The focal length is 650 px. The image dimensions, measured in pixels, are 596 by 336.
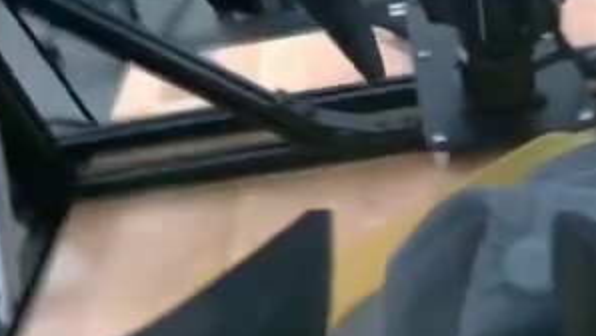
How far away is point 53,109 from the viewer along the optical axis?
1.719 ft

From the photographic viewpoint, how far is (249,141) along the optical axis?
1.724 feet

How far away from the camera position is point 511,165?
0.43 meters

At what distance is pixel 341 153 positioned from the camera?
496 millimetres

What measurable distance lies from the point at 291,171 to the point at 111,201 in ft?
0.48

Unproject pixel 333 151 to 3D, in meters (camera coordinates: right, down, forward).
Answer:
(0.028, -0.013, 0.497)

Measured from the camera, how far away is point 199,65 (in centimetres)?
45.3

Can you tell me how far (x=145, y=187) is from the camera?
1.756 ft

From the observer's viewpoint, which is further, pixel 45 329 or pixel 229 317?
pixel 45 329

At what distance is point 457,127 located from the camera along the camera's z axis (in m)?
0.46

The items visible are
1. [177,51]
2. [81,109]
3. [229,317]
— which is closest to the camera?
[229,317]

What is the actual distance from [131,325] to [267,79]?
0.25 meters

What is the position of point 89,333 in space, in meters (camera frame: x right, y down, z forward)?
(-0.136, 0.109, 0.454)

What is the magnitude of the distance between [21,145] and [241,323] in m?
0.47

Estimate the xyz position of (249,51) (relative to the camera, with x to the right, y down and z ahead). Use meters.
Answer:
(-0.046, -0.114, 0.640)

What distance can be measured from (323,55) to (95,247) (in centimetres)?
25.6

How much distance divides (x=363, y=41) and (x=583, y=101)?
28.9 cm

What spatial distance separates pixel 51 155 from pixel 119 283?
11.4cm

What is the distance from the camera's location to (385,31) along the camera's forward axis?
588 millimetres

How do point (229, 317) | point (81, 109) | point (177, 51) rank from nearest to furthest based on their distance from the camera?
point (229, 317) < point (177, 51) < point (81, 109)

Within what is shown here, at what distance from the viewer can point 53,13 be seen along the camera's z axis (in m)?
0.41

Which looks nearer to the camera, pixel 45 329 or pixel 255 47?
pixel 45 329
